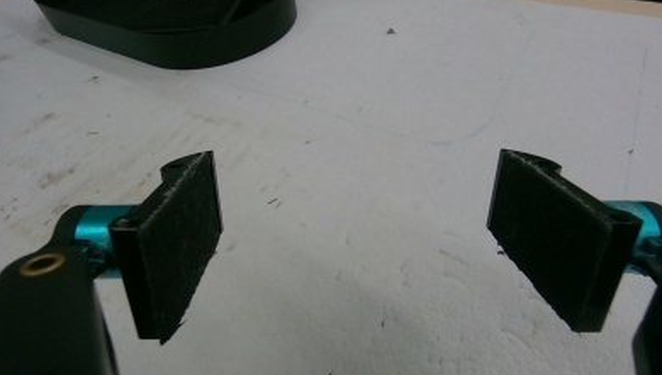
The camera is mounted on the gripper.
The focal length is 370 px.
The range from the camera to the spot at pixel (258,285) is 16 centimetres.
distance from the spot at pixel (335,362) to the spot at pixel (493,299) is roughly 7 centimetres
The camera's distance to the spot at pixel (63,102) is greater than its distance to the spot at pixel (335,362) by 14 centimetres.
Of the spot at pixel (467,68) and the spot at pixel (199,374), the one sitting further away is the spot at pixel (467,68).
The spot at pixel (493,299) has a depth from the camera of 15 centimetres.
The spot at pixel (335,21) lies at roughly 32 centimetres from the camera.
